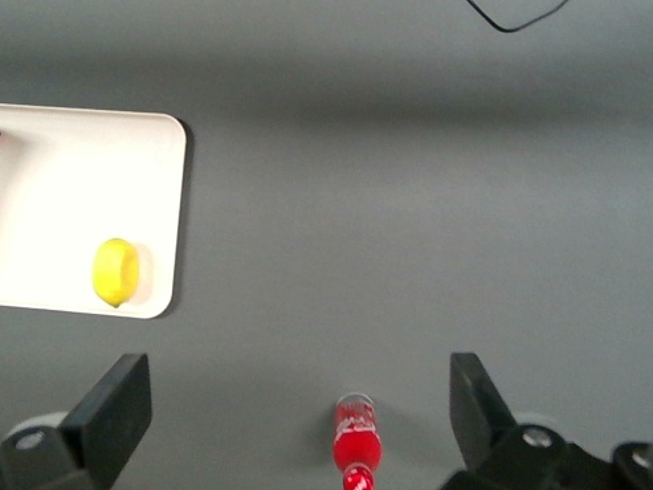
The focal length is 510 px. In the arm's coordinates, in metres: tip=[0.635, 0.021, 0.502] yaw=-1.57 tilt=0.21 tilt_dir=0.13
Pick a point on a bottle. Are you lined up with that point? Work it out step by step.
Bottle: at (356, 452)
Going straight down, the gripper lands at: (333, 259)
Gap right in the image ≈ 0.024 m
Gap up in the image ≈ -0.176 m
Image right, in the arm's axes = (cos(yaw), sin(yaw)) = (cos(-1.57), sin(-1.57)) = (0.001, -1.000)
Image up, in the arm's axes = (-sin(yaw), cos(yaw)) = (1.000, 0.001)
Move = gap right × image right + gap up × image up = 0.024 × (0.001, -1.000) + (-0.176) × (1.000, 0.001) = (-0.176, -0.024) m
New position = tip + move = (0.635, 0.021) + (-0.176, -0.024) = (0.459, -0.003) m
Distance to move = √((-0.176)² + (-0.024)²) = 0.178 m
Lined up (within 0.02 m)? 0.178 ≥ 0.02, so no
